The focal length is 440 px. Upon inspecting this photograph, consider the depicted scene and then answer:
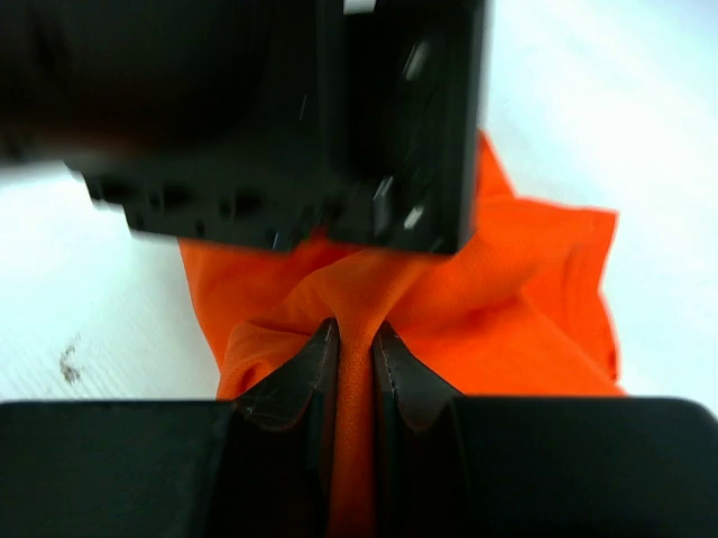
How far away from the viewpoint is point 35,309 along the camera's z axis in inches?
8.68

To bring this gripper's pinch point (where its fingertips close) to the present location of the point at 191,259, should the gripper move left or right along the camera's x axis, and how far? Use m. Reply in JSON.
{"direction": "left", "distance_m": 0.075}

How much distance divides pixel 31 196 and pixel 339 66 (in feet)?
0.767

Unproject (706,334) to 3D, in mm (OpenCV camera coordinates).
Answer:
(186, 36, 231)

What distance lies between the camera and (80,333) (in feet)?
0.716

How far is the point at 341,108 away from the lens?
0.269 feet

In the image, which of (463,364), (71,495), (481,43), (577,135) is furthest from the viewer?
(577,135)

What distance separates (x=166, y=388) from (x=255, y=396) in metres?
0.154

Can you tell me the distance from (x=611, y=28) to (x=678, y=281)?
168 millimetres

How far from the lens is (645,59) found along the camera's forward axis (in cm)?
27.7

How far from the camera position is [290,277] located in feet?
0.627

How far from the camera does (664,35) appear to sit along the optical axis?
11.11 inches

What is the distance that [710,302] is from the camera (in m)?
0.236

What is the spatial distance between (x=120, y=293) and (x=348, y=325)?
0.152m

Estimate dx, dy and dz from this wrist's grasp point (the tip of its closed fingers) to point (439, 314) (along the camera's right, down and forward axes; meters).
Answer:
(0.033, -0.002, 0.023)

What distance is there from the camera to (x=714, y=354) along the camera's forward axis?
22.9 centimetres

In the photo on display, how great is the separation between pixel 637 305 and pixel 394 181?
0.204 metres

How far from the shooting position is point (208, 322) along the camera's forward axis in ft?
0.637

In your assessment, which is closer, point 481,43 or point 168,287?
point 481,43

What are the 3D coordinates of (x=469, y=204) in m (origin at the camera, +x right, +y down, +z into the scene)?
(0.023, -0.013, 0.090)

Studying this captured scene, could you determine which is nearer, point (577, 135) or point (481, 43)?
point (481, 43)

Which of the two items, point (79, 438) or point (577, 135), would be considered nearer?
point (79, 438)

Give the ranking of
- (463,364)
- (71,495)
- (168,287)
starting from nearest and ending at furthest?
(71,495) < (463,364) < (168,287)

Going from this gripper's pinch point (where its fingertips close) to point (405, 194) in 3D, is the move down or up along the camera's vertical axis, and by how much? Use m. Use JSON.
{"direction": "up", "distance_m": 0.036}

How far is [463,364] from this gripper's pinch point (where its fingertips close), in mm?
58

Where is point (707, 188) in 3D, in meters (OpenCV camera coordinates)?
(0.205, -0.046, 0.254)

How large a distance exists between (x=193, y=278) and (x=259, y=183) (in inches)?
4.95
